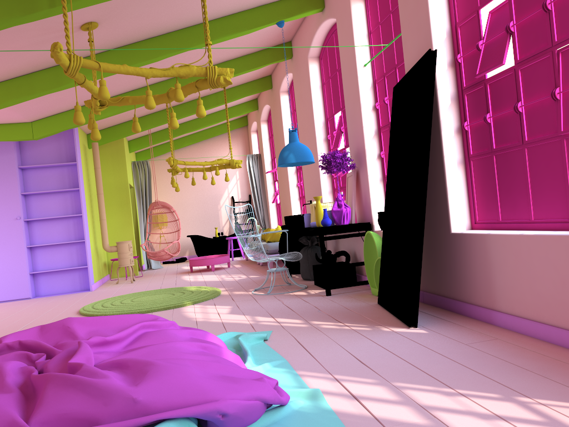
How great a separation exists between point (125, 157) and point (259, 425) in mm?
9748

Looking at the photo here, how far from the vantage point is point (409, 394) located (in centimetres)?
258

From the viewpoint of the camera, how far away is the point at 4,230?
28.2 feet

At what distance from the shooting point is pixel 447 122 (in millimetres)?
4288

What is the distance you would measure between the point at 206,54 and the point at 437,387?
22.0ft

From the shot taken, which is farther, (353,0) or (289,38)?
(289,38)

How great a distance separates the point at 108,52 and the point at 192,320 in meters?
3.62

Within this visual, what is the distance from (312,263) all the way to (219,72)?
11.5 feet

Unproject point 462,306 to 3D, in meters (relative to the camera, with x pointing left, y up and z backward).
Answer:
(-1.51, -0.74, -4.18)

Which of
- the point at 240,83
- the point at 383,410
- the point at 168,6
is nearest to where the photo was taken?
the point at 383,410

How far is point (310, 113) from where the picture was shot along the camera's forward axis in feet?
26.8

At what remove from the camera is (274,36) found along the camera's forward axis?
27.1 ft

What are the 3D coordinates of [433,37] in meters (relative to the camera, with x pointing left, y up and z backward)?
(-1.29, 1.58, -4.28)

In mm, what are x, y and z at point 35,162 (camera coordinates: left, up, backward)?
(4516, 1037, -8950)

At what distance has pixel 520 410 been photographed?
7.39 feet

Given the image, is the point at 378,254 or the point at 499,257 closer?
the point at 499,257

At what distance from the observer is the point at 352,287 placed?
631 cm

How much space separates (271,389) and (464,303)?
2.42 meters

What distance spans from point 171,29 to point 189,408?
18.4 feet

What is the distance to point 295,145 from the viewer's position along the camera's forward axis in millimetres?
6702

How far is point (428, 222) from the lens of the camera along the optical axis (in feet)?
15.3

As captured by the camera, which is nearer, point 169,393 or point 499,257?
point 169,393

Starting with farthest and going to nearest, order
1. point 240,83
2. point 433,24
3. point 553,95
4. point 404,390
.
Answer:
point 240,83
point 433,24
point 553,95
point 404,390
